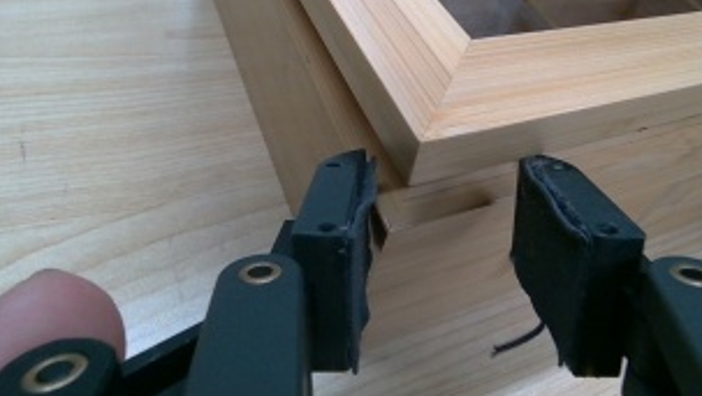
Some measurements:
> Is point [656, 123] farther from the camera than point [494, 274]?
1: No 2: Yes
1: No
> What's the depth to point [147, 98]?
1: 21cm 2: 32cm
1: 21cm
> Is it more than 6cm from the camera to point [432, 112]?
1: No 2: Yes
2: Yes
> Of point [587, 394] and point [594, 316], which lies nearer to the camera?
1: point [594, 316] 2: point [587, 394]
1: point [594, 316]
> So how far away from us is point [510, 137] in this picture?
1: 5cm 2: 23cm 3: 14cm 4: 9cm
4: 9cm
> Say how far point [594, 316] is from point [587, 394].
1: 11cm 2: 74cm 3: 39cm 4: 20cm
1: 11cm
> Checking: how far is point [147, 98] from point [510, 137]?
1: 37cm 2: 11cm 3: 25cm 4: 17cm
4: 17cm
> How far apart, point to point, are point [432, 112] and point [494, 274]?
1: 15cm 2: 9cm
2: 9cm
